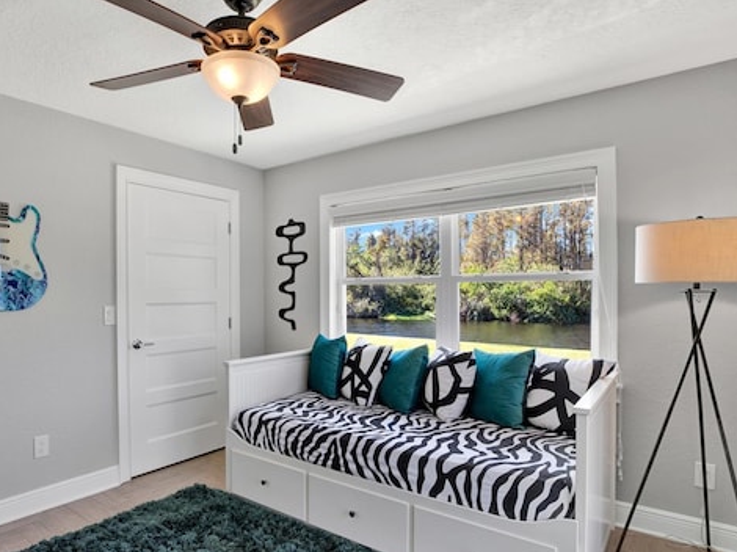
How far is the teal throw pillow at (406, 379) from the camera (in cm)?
278.5
